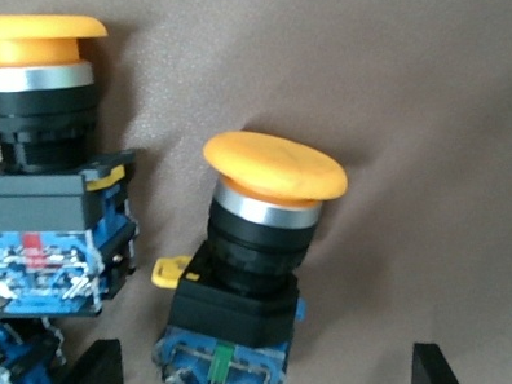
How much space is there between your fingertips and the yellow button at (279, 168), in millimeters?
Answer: approximately 73 millimeters
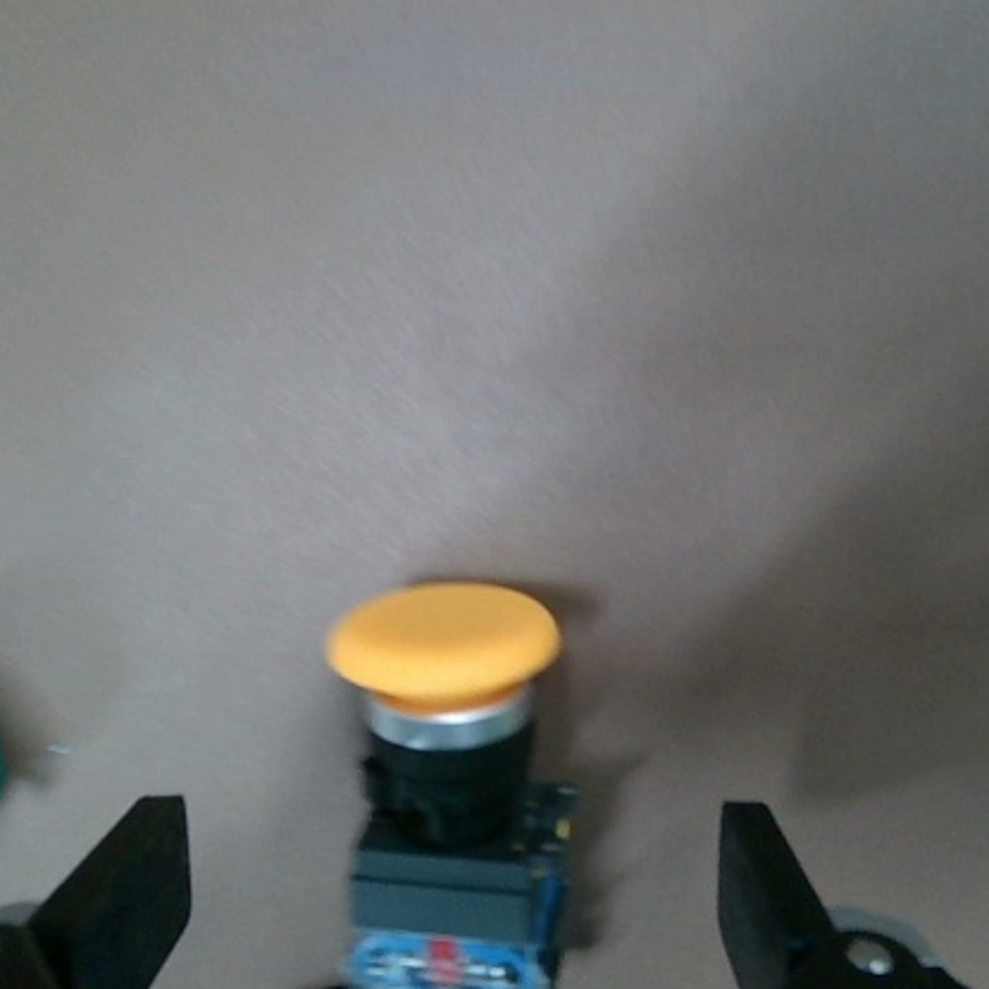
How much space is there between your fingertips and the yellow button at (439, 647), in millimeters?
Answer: approximately 37 millimeters
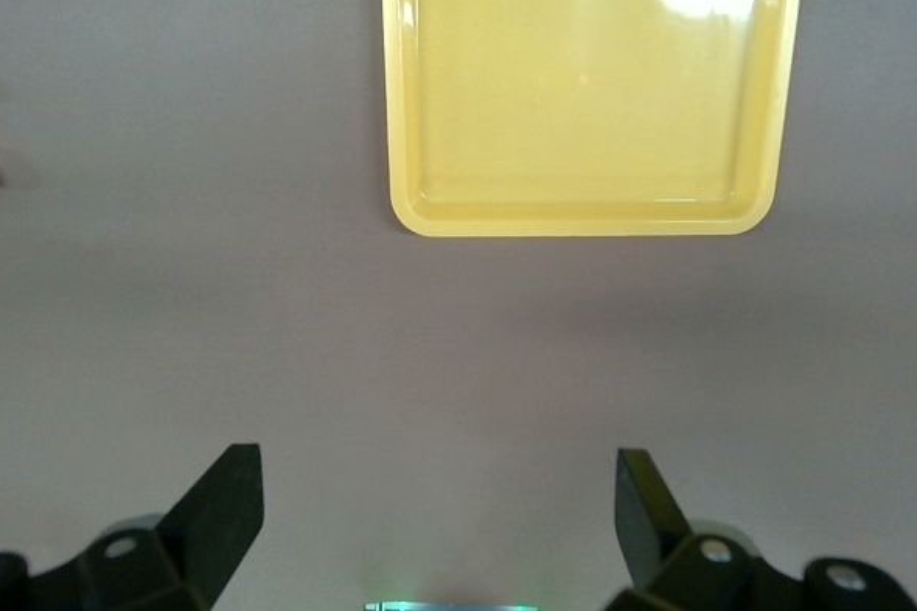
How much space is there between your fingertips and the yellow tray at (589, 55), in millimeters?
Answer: approximately 422 millimeters
